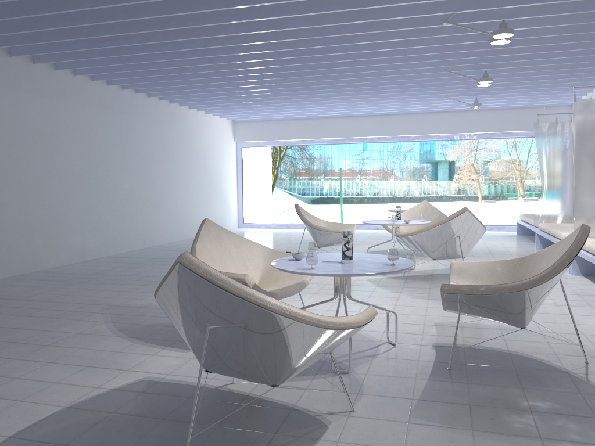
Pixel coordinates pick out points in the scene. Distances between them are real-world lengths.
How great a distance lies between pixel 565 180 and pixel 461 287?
5832mm

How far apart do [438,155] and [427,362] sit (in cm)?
1012

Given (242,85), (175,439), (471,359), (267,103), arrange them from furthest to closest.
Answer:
(267,103)
(242,85)
(471,359)
(175,439)

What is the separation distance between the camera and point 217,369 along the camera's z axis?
6.81 ft

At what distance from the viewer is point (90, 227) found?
7089 millimetres

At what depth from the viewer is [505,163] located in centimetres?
1192

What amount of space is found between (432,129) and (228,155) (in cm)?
444

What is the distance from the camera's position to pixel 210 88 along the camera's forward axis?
7.74m

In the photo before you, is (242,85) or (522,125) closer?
(242,85)

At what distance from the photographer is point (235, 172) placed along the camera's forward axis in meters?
11.9

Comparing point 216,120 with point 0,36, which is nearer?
point 0,36

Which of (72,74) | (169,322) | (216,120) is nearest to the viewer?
(169,322)

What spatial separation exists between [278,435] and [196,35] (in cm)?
420

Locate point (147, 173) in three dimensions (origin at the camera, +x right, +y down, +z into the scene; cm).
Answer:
(-245, -80, 844)

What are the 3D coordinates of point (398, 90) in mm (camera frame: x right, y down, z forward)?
(1641, -2149, 8339)

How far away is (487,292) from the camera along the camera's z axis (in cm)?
253

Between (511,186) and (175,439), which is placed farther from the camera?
(511,186)

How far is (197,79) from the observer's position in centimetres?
740

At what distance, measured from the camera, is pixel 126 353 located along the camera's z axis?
306 centimetres

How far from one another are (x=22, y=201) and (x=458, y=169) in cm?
944

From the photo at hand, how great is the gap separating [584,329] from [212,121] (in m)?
8.66

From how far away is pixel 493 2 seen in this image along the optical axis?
434 cm

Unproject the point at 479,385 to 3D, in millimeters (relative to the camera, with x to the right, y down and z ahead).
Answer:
(884, 791, 2509)
